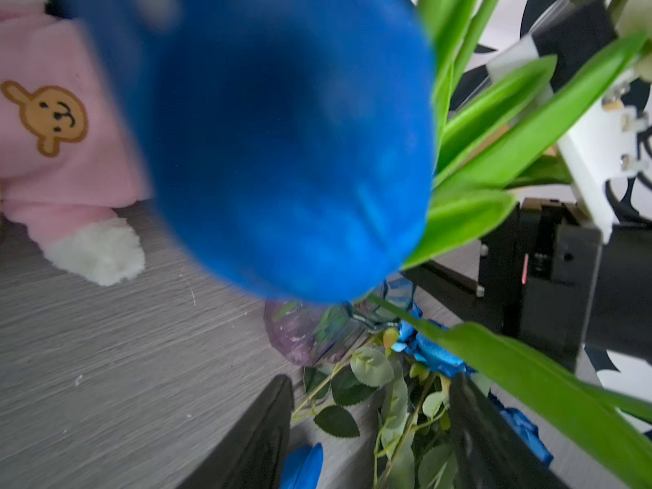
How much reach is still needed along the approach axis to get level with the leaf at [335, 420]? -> Approx. 8.8 cm.
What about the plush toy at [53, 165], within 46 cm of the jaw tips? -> Yes.
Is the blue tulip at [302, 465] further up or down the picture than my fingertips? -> Down.
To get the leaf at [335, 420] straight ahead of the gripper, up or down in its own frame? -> Down.
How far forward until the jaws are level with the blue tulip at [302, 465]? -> Approx. 5.4 cm.
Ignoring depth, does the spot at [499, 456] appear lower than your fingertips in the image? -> Yes.
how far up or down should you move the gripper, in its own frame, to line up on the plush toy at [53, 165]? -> 4.7 cm up.
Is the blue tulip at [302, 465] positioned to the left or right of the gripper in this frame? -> Left.
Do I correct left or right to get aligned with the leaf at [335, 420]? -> Left.
